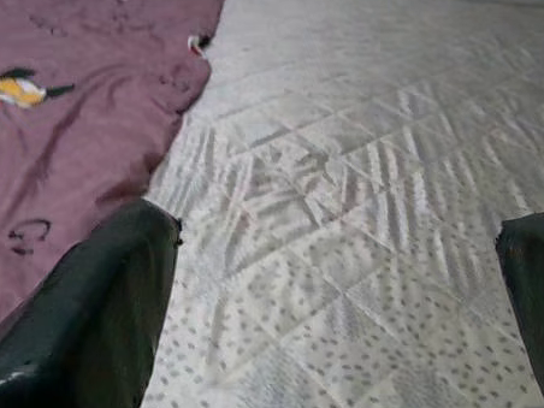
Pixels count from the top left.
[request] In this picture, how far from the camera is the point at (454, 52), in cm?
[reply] Looks like 108.6 cm.
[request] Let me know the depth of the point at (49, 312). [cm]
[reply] The camera is 6.3 cm from the point at (49, 312).
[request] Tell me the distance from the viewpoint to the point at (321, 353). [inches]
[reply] The camera is 19.5 in from the point at (321, 353).
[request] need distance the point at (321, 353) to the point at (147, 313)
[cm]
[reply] roughly 43.8 cm
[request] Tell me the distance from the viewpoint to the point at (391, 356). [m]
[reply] Close to 0.495 m.
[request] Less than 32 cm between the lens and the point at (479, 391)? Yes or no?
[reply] No.
